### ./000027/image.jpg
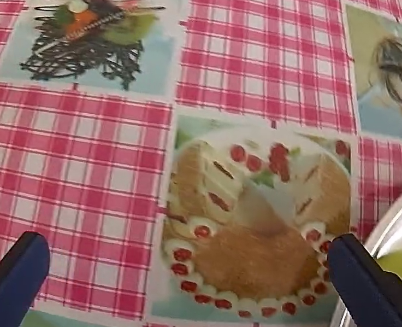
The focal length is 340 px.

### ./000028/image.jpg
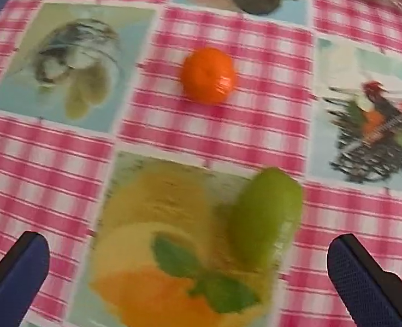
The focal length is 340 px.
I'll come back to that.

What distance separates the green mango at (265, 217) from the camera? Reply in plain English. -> Roughly 6.6 inches.
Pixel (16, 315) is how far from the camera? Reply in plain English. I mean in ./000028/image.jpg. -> 3.1 inches, roughly.
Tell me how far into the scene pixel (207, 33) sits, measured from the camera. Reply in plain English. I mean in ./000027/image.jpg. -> Around 8.4 inches.
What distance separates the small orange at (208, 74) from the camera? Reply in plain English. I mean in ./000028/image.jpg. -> 7.9 inches from the camera.
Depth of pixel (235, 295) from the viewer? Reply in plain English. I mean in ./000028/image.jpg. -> Roughly 7.2 inches from the viewpoint.
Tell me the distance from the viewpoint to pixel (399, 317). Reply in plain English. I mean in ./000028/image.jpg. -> Around 2.6 inches.
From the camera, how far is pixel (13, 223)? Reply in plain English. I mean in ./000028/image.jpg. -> Somewhere near 7.7 inches.
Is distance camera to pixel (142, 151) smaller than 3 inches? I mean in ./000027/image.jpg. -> No
